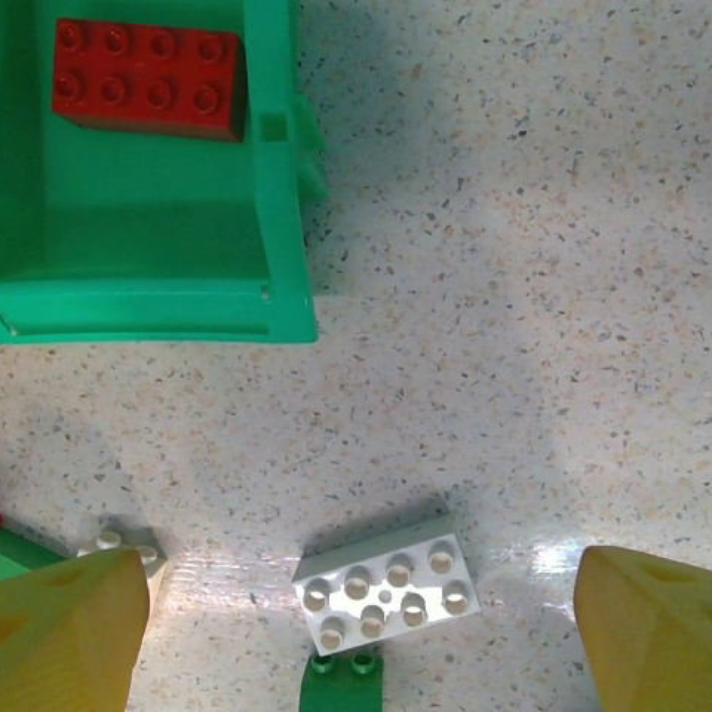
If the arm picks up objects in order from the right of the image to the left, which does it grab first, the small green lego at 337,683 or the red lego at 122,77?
the small green lego
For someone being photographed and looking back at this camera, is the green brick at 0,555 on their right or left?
right
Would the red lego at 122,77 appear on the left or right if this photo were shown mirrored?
right
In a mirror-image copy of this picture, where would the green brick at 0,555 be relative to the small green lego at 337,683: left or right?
right
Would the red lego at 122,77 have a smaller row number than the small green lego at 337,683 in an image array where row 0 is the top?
yes
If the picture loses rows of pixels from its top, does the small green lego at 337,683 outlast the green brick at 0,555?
yes
